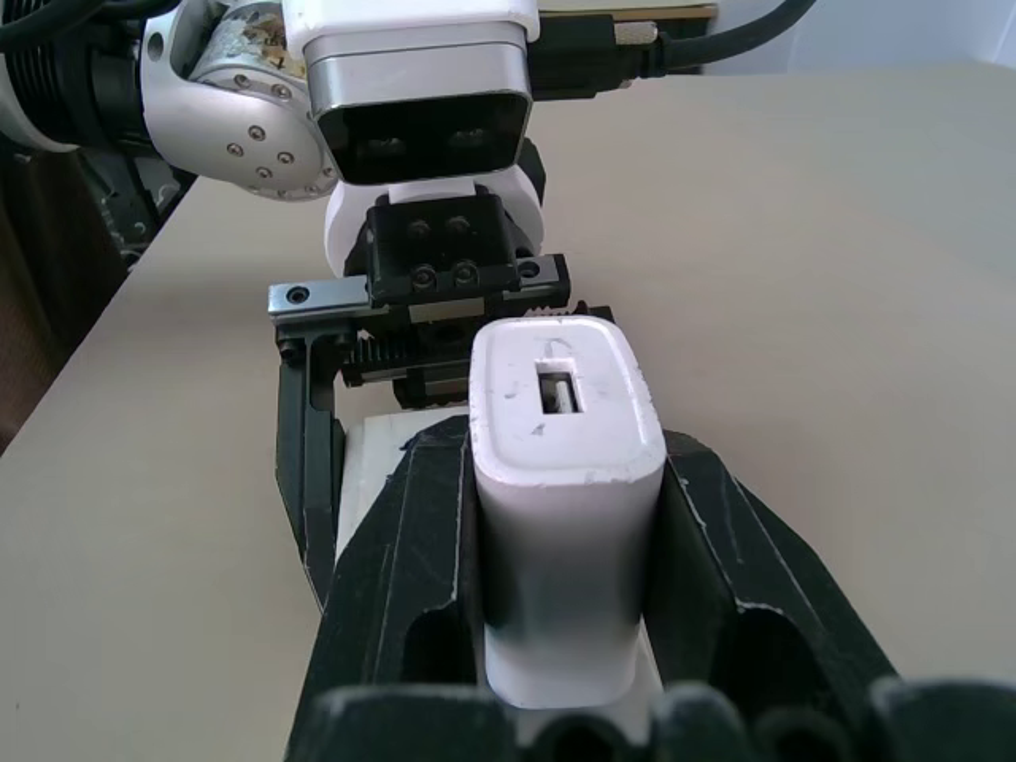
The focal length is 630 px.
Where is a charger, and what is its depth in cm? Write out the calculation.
Location: (558, 477)
Edge pixels: (482, 517), (654, 508)
Size in pixels = sqrt((654 - 482)^2 + (517 - 508)^2) = 172 px
Real size ≈ 2.0 cm
Depth = focal length * real size / size in pixels = 630 * 2.0 / 172 = 7.3 cm
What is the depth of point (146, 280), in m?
0.34
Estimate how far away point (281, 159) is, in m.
0.21
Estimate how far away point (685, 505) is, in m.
0.07
